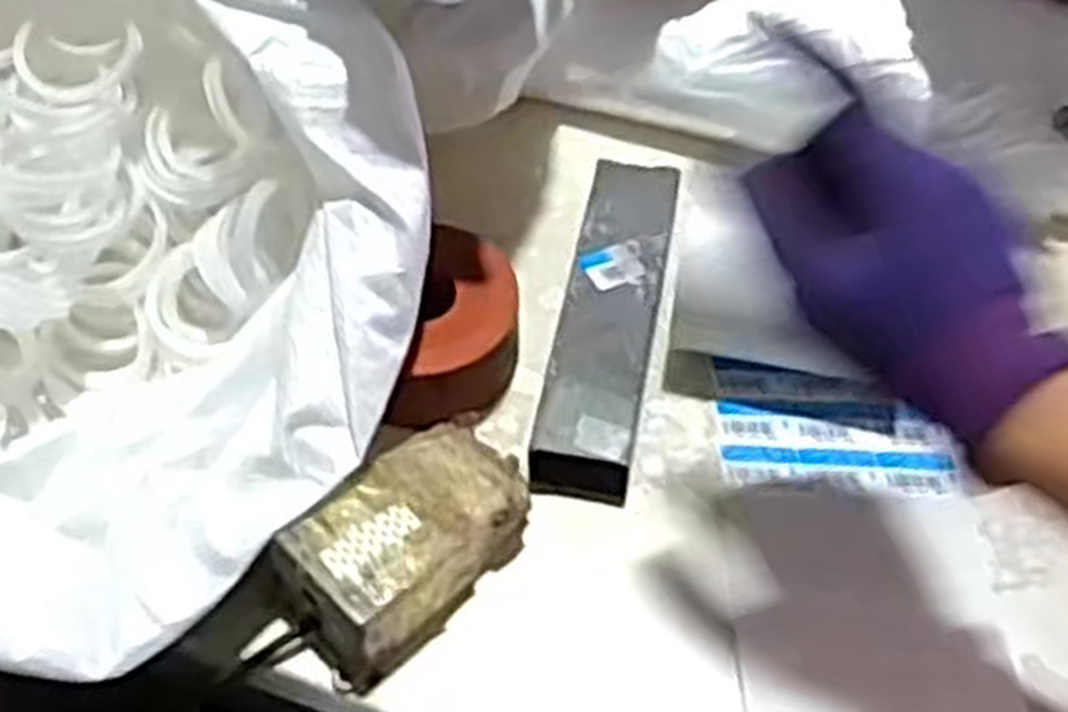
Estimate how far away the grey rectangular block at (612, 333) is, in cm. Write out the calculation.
Edge pixels: (647, 164), (573, 499)
True span ≈ 17.7 cm
Span in the image = sqrt((647 - 573)^2 + (499 - 164)^2) = 343 px
Focal length ≈ 1210 px
Distance from the camera = focal length * true span / span in the image = 1210 * 17.7 / 343 = 62.4 cm
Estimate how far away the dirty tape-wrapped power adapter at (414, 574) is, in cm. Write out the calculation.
Edge pixels: (308, 644), (517, 461)
True span ≈ 12.3 cm
Span in the image = sqrt((517 - 308)^2 + (644 - 461)^2) = 278 px
Distance from the camera = focal length * true span / span in the image = 1210 * 12.3 / 278 = 53.5 cm
